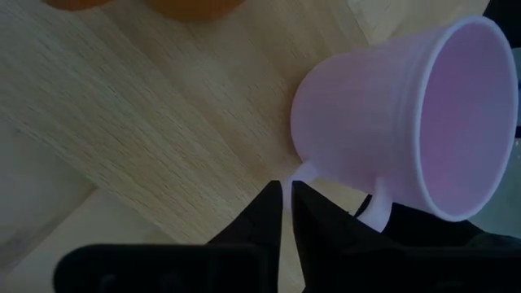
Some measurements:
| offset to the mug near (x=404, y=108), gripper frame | 0.045 m right, 0.036 m up, 0.004 m forward |
